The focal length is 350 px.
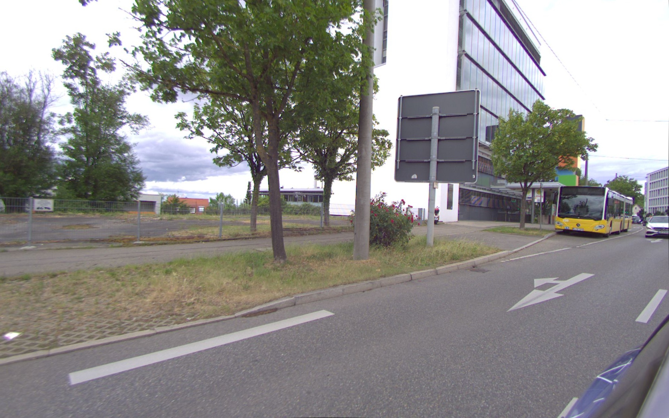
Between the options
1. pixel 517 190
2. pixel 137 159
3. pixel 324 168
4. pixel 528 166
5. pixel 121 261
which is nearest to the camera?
pixel 121 261

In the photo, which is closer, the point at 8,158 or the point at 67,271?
the point at 67,271

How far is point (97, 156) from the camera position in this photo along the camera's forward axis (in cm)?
3021

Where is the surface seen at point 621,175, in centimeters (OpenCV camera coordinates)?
(5778, -574, 6862)

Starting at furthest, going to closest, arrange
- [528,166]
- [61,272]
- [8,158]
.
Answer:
[8,158]
[528,166]
[61,272]

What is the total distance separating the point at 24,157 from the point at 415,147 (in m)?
27.5

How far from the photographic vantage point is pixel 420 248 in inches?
408

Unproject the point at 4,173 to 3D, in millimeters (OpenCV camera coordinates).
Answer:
(-23085, -2133, 24544)

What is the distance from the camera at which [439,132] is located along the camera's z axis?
1193 cm

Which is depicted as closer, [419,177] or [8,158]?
[419,177]

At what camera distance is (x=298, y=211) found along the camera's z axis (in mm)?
38392

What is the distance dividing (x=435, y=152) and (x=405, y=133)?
1342 millimetres

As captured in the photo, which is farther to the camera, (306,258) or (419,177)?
(419,177)

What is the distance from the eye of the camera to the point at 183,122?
13085 mm

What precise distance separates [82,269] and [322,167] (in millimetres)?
12360

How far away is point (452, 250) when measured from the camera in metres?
10.3

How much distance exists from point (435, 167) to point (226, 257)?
746 centimetres

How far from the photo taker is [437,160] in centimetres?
1170

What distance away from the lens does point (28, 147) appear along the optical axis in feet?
82.6

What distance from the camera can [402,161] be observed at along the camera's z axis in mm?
12359

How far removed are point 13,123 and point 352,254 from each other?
96.0 ft

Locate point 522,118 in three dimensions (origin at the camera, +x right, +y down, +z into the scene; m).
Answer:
(11.49, -4.94, 20.64)

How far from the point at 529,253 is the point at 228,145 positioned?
11.5m
